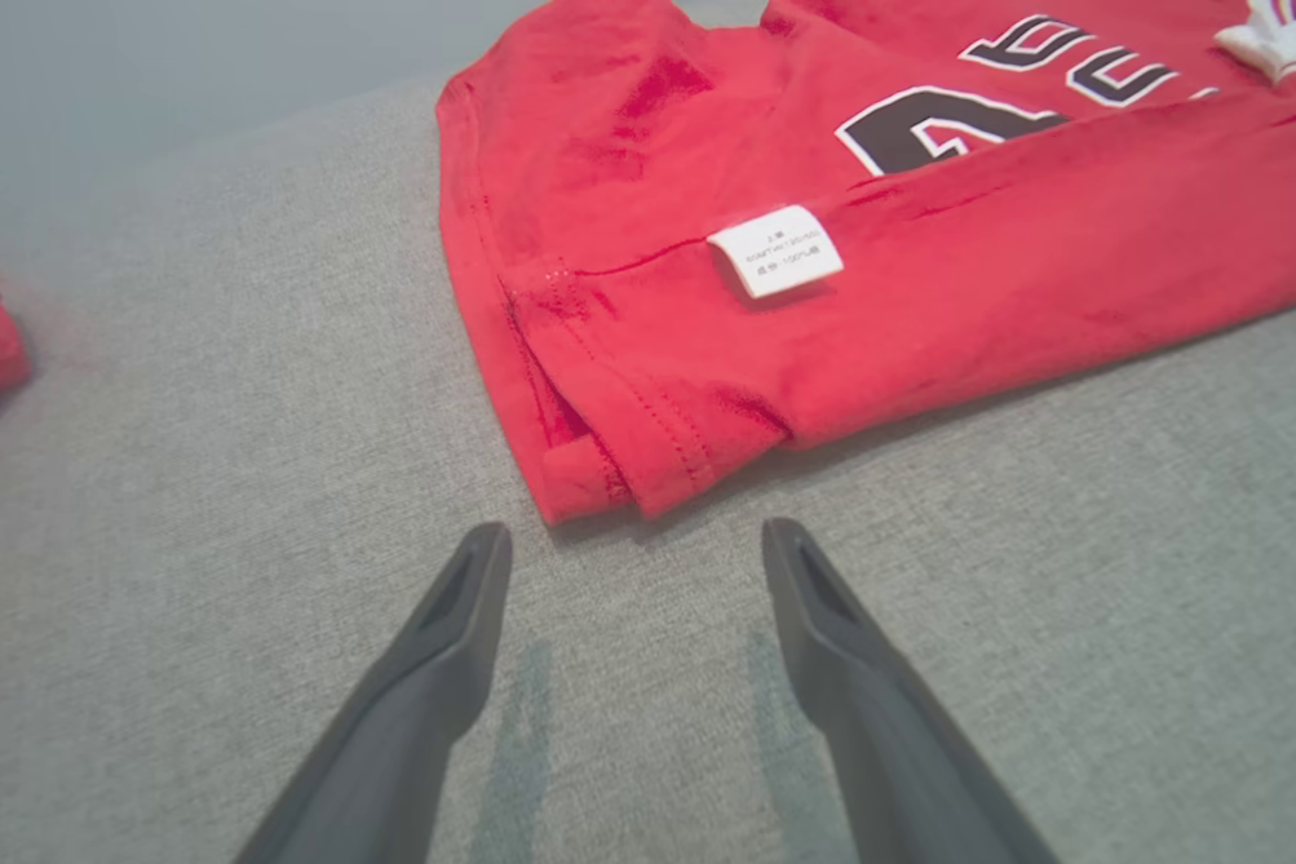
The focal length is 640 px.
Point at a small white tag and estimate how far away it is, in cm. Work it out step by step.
Pixel: (778, 247)
Opposite edges: (736, 267), (826, 234)
Apparent span = sqrt((826 - 736)^2 + (267 - 234)^2) = 96 px
True span: about 2.6 cm
Depth = focal length * true span / apparent span = 640 * 2.6 / 96 = 17.3 cm
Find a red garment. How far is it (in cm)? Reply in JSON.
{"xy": [1191, 195], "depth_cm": 18.1}
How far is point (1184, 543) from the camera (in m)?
0.142
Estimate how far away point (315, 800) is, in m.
0.061
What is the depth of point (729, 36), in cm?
27.1
